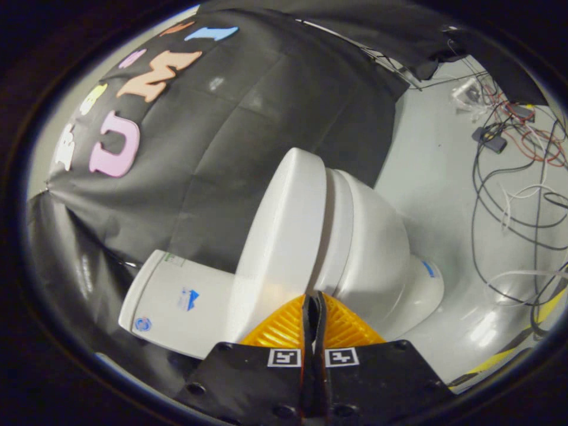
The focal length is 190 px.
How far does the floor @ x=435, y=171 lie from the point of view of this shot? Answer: 46.8 cm.
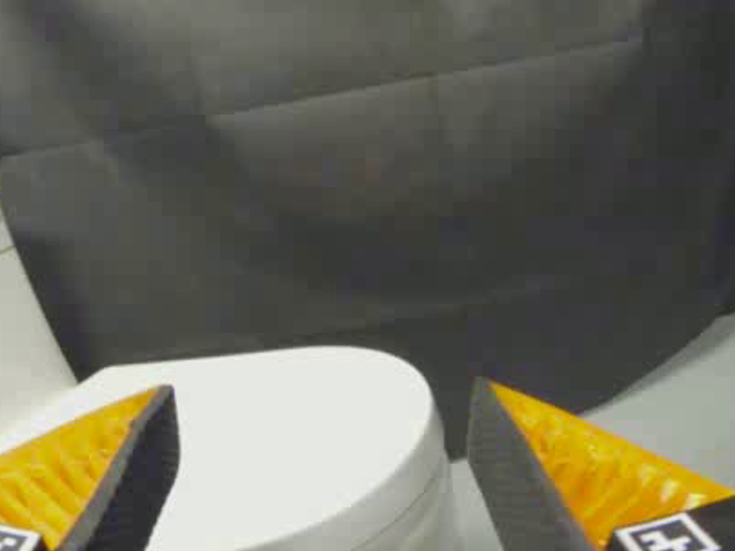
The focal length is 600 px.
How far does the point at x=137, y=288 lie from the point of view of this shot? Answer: 81.9 cm.
